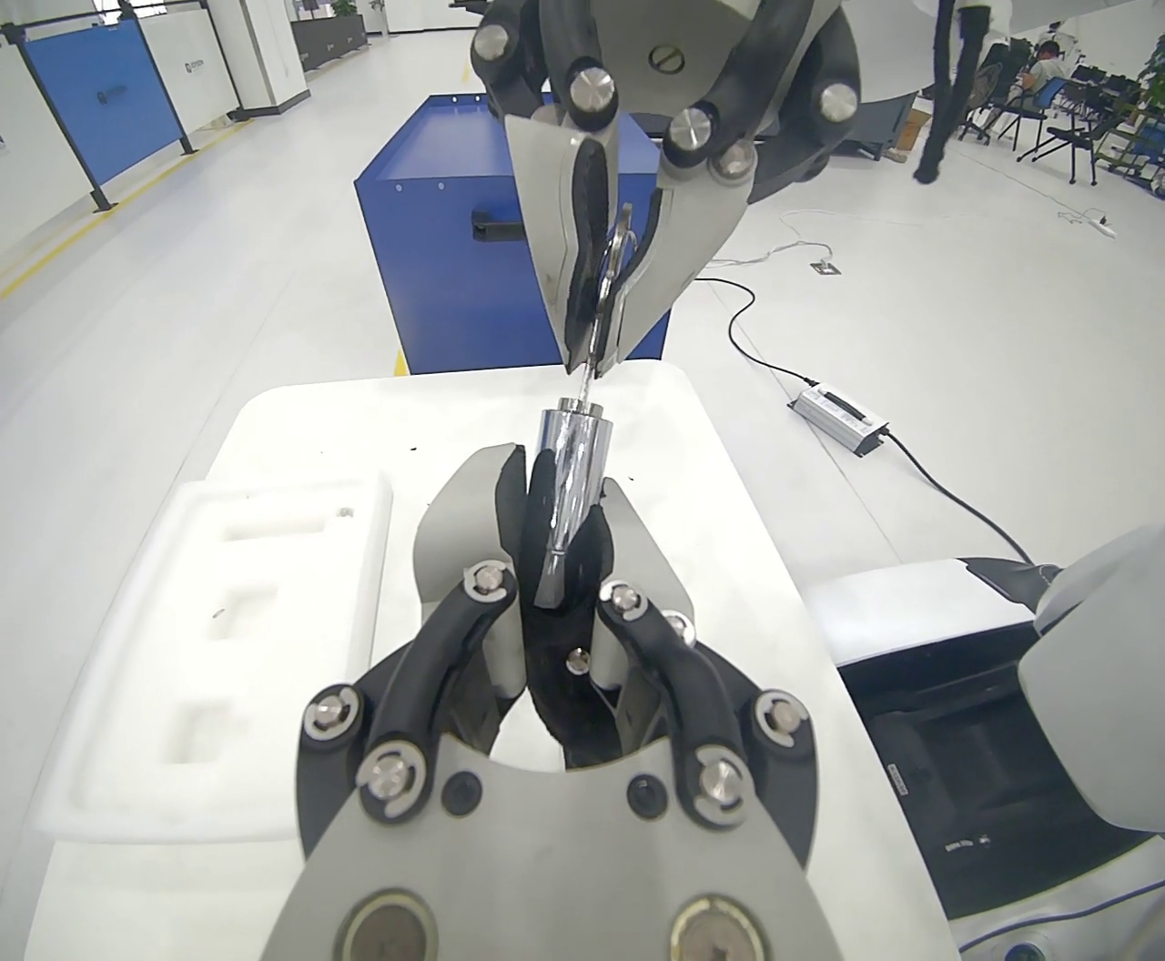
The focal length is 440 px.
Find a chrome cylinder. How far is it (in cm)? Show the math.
Pixel: (576, 431)
Opposite edges: (550, 608), (580, 400)
Size in the image = sqrt((580 - 550)^2 + (608 - 400)^2) = 210 px
True size: about 5.2 cm
Depth = focal length * true size / size in the image = 440 * 5.2 / 210 = 10.9 cm
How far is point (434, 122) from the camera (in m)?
0.740
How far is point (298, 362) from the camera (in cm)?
161.4
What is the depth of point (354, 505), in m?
0.417
